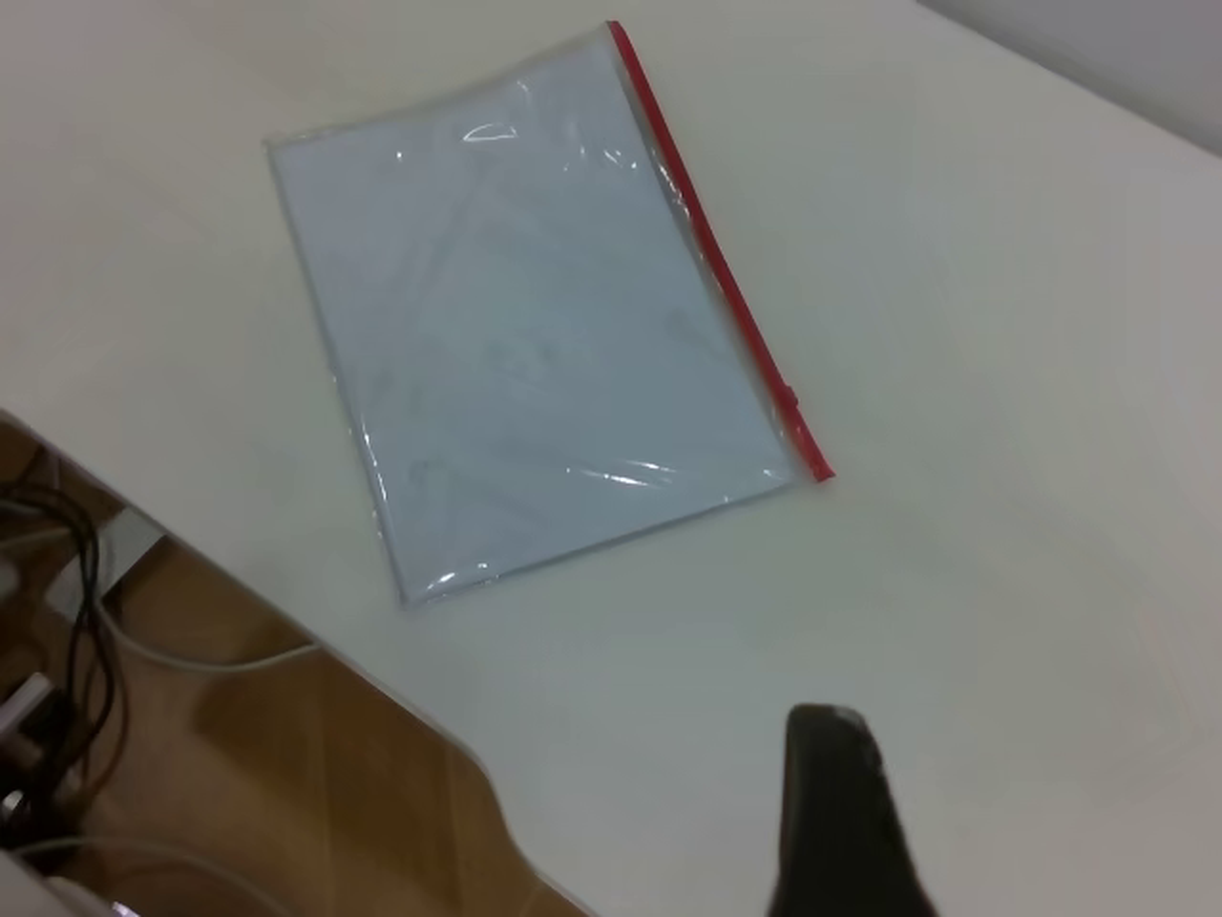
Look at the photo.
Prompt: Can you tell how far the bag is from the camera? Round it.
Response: The camera is 66 cm from the bag.

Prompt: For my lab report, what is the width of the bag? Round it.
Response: Roughly 23 cm.

